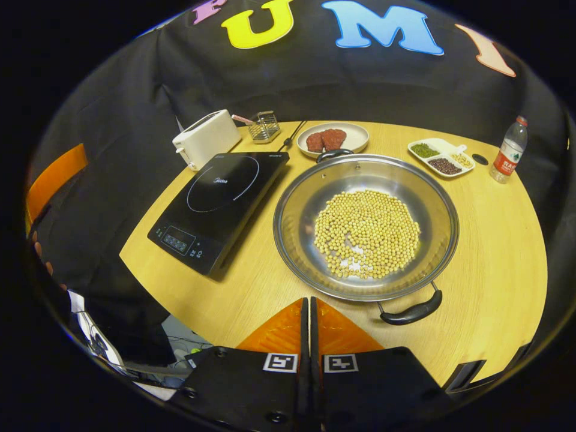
| measured depth of the spot at x=337, y=135 | 0.50 m. |
| the spot at x=242, y=347 distance to camera | 0.08 m. |
| the spot at x=407, y=95 range from camera | 0.42 m. |
| camera depth of the spot at x=328, y=118 | 0.63 m. |
